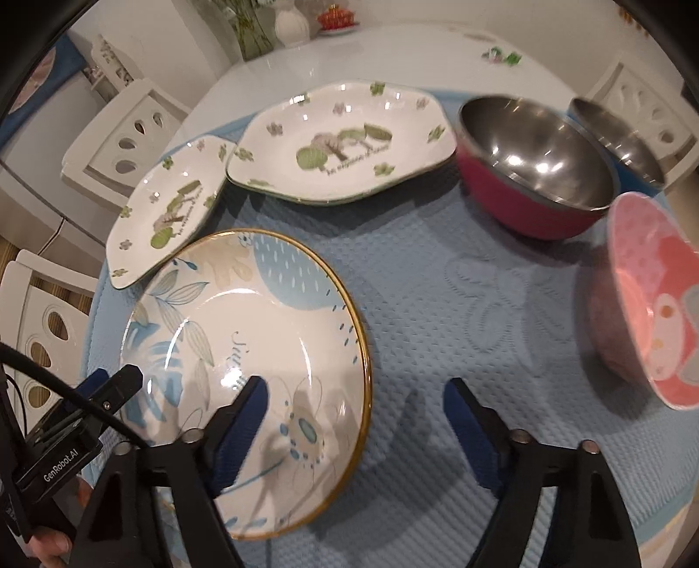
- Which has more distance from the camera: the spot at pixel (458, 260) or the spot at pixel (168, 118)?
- The spot at pixel (168, 118).
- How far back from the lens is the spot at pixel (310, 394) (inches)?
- 5.7 inches.
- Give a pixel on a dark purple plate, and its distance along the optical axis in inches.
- Dark purple plate not visible.
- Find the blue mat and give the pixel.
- (437, 306)
